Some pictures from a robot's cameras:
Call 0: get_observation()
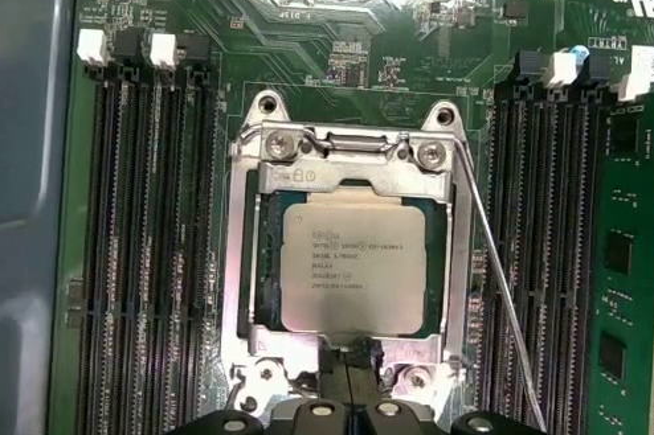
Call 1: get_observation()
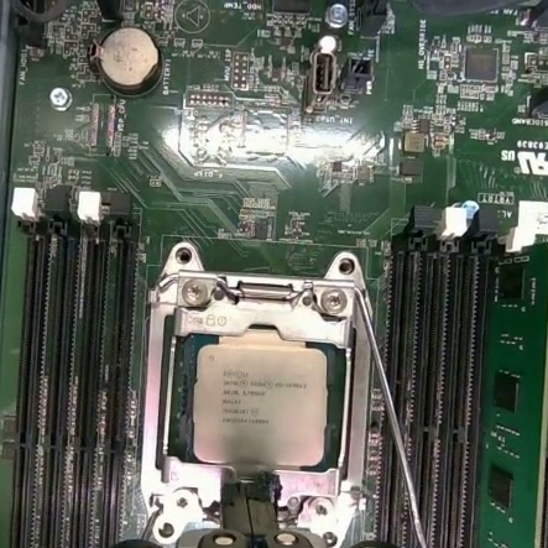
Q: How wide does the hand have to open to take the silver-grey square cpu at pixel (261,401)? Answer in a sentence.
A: The width across the silver-grey square cpu at pixel (261,401) works out to 44 mm.
